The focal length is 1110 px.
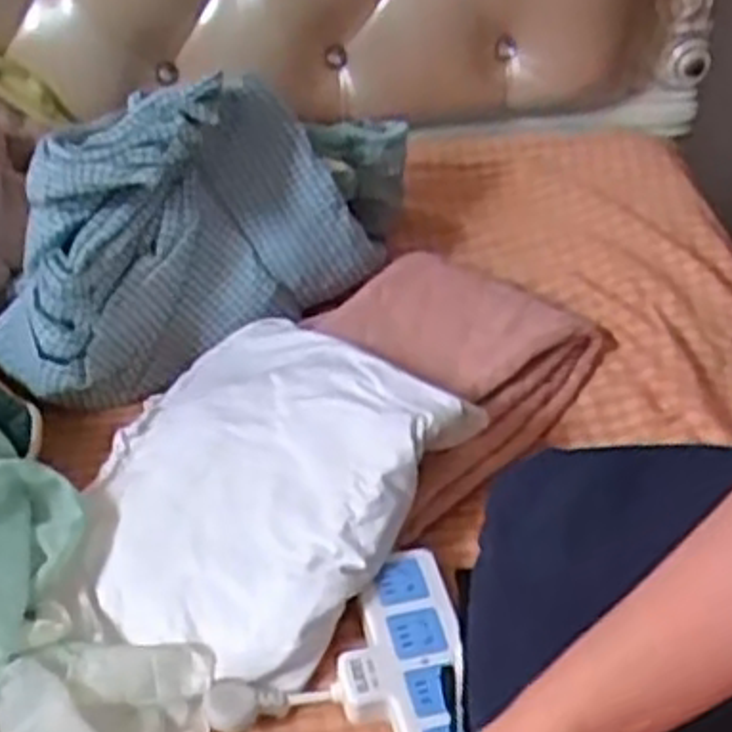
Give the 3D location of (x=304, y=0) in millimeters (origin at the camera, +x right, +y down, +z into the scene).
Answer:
(-73, -435, 1320)

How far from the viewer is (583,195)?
3.761 ft

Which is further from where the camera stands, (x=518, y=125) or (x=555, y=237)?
(x=518, y=125)

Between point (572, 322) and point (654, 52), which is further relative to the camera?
point (654, 52)

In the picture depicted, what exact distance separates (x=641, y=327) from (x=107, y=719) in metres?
0.544

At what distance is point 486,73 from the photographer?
1.226m

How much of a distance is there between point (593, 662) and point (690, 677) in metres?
0.036

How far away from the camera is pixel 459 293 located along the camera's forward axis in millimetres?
989

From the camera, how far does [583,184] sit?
1160 mm

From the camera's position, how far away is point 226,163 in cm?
92.5

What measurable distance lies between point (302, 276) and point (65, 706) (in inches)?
17.41

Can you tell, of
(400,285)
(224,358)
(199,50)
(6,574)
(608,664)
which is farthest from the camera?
(199,50)

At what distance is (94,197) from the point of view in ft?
2.823

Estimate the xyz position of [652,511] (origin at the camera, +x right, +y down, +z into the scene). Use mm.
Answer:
(161, 81, 625)

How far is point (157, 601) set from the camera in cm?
74.6

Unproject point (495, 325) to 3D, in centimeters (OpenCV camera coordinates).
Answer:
(10.9, -3.4, 93.8)

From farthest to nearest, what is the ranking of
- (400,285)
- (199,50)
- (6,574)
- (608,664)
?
1. (199,50)
2. (400,285)
3. (6,574)
4. (608,664)

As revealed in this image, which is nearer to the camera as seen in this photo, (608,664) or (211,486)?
(608,664)

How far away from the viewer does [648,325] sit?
0.965 metres

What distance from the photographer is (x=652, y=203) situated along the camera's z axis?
1.132m

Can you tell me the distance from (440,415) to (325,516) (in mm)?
110

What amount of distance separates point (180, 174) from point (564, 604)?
1.572 ft
